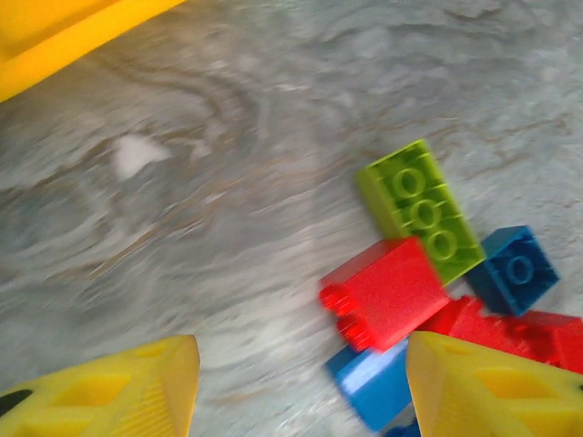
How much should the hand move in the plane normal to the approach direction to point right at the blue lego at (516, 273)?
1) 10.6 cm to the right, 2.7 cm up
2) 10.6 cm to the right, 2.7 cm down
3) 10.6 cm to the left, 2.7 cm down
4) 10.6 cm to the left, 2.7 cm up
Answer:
2) 10.6 cm to the right, 2.7 cm down
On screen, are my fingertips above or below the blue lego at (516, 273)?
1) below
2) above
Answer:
1) below
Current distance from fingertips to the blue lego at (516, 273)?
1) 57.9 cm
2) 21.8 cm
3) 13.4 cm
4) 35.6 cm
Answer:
3) 13.4 cm
